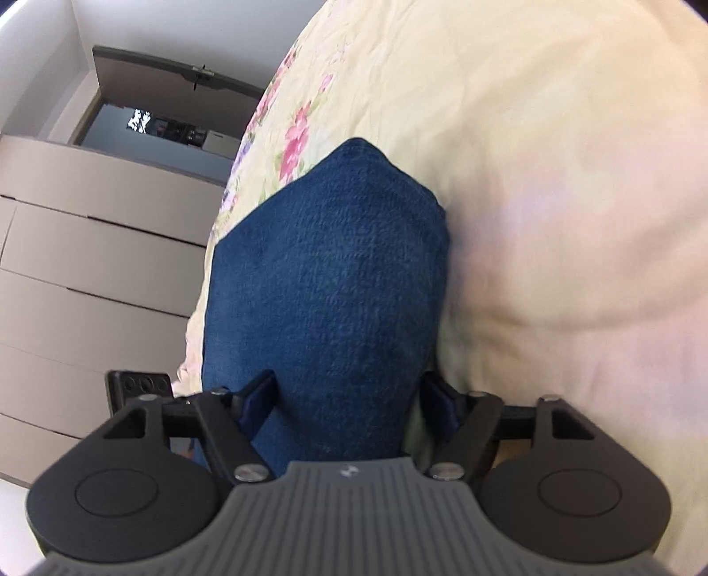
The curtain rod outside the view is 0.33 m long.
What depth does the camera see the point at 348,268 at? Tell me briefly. About 11.0 centimeters.
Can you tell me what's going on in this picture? A black gripper reaches in from the bottom of the view, with a bunched or folded piece of fabric in front of its fingers. The fabric rests on a pale, cloth-covered surface, and off to the left there is a light-coloured piece of furniture with panels and an open shelf space.
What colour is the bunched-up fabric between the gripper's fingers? It is dark blue.
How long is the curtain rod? The curtain rod is 0.33 m long.
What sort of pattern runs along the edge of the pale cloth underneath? It has a floral pattern with pink flowers.
